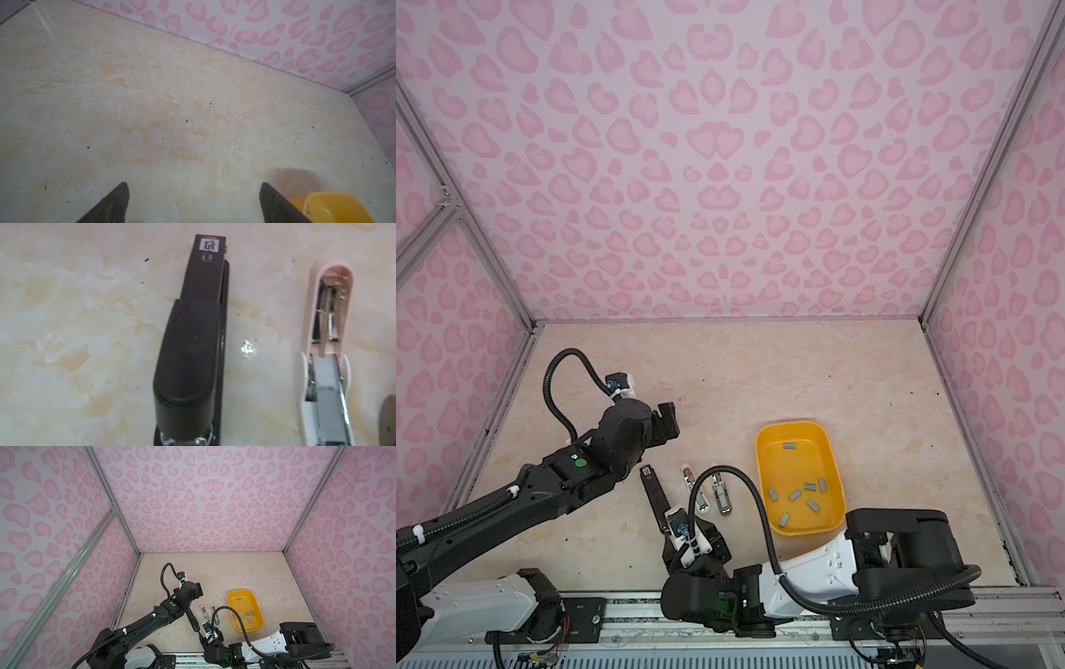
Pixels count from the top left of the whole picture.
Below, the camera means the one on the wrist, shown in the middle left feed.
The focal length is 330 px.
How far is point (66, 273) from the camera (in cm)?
26.7
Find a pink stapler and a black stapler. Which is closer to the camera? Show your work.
Pink stapler: at (327, 363), depth ≈ 19.8 cm
Black stapler: at (192, 357), depth ≈ 15.1 cm
Compare the depths: 15.1 < 19.8
Closer to the camera: black stapler
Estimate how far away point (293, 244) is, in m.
0.294
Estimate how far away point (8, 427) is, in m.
0.191
